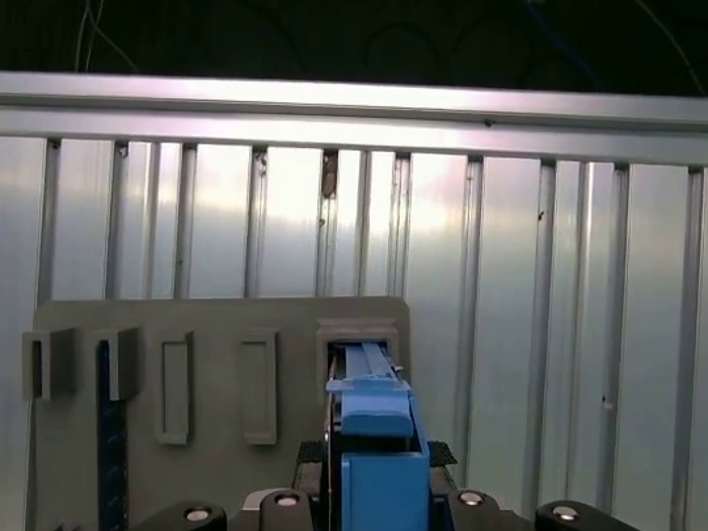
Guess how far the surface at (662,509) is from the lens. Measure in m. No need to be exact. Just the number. 0.28
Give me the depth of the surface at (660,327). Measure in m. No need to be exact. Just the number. 0.29
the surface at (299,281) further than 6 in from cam yes
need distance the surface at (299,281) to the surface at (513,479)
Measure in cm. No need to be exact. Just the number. 16
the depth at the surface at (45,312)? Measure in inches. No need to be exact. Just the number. 11
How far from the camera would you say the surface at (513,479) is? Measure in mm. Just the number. 286
